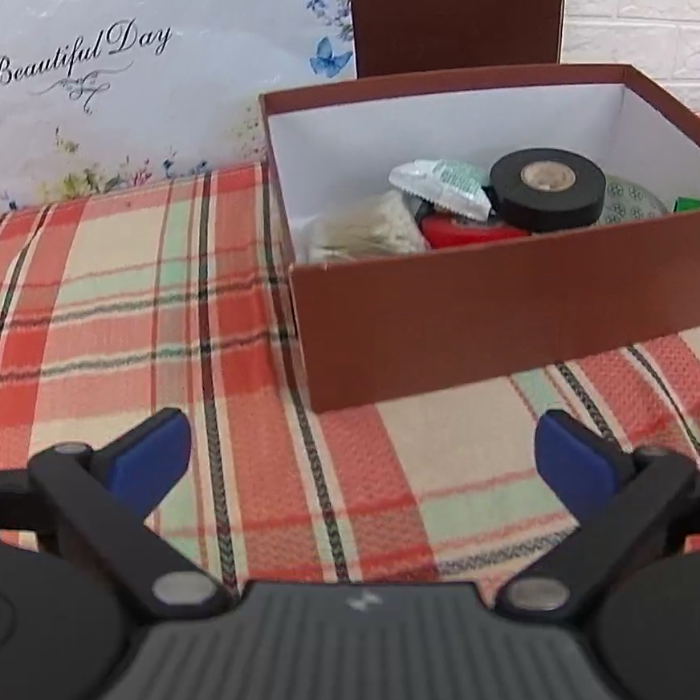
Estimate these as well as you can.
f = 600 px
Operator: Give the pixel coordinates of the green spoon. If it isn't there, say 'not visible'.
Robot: not visible
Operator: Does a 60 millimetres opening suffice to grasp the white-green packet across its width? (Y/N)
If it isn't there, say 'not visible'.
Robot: Y
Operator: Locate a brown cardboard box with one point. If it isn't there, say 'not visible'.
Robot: x=520, y=307
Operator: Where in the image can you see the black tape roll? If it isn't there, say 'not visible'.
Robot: x=546, y=191
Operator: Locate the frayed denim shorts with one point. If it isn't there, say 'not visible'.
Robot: not visible
